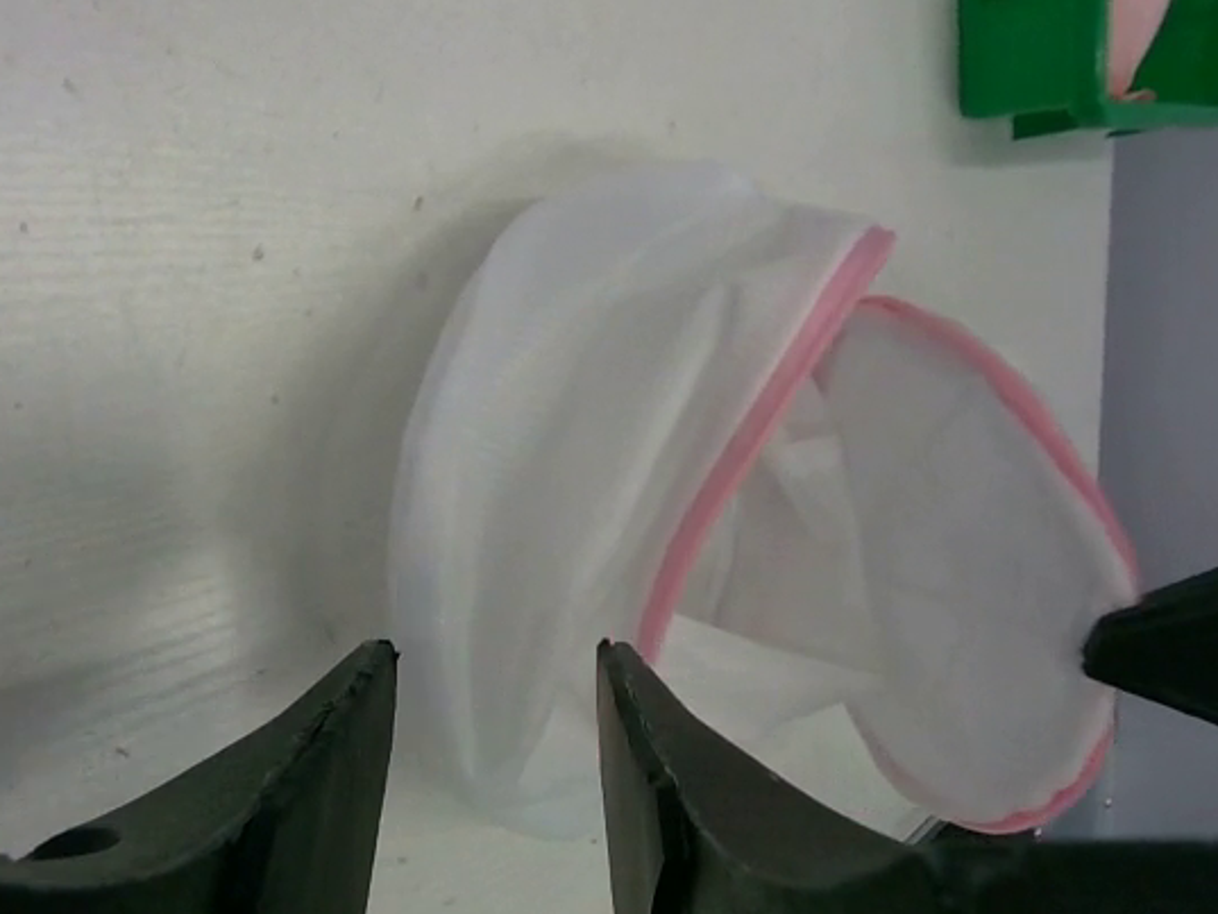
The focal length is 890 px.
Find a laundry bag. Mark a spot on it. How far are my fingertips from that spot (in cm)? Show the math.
Where the fingertips would meet: pixel (507, 652), depth: about 14.8 cm
Laundry bag: pixel (706, 454), depth: about 18.1 cm
Ahead = object depth - fingertip depth = 18.1 - 14.8 = 3.3 cm
Right of the fingertips: about 3.9 cm
Down from the fingertips: about -3.5 cm
Total distance = sqrt(ahead^2 + right^2 + down^2) = sqrt(3.3^2 + 3.9^2 + (-3.5)^2) = 6.2 cm
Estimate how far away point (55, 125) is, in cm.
15.8
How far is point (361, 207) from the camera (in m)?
0.202
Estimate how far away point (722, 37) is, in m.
0.284
